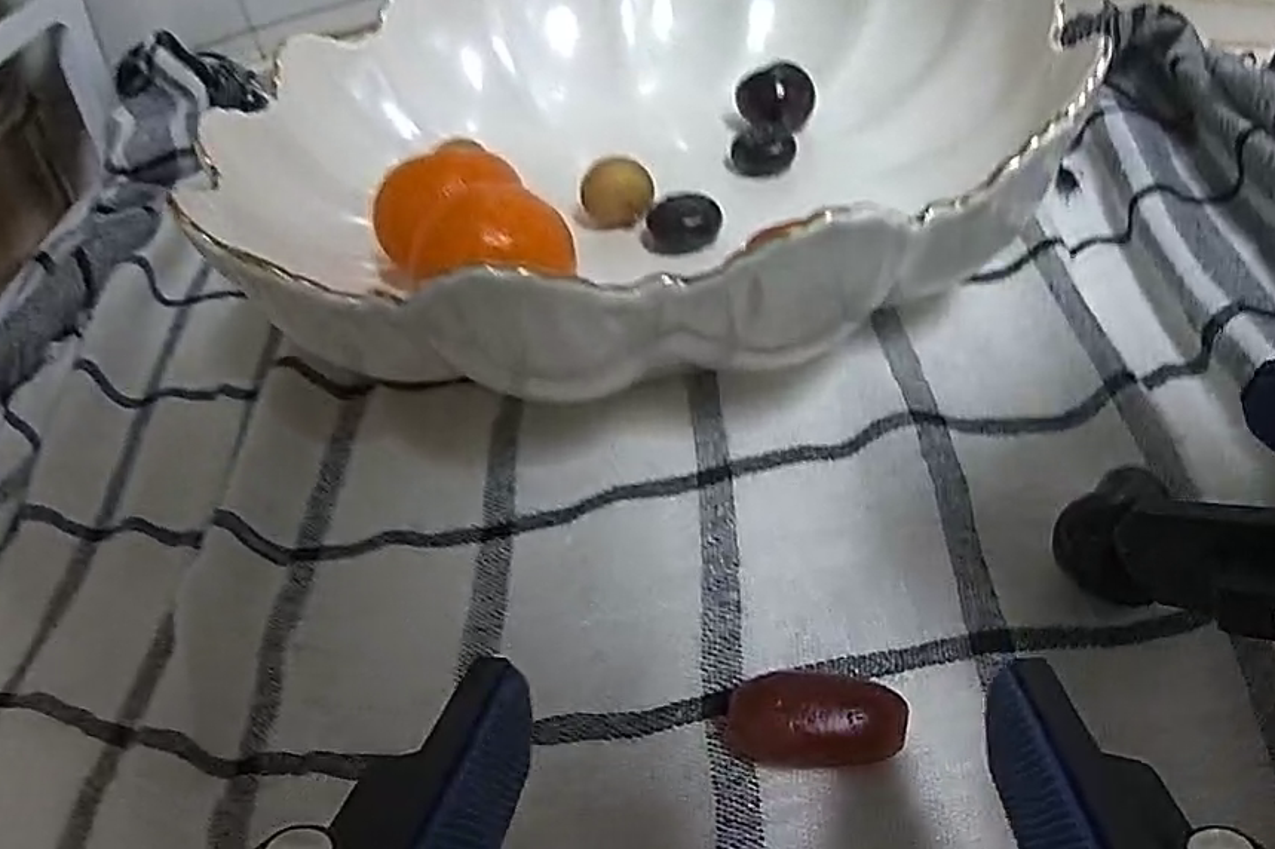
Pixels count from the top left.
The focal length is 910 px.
**Please estimate the real-world length of the red oblong grape, taking its longest visible dimension.**
Roughly 0.033 m

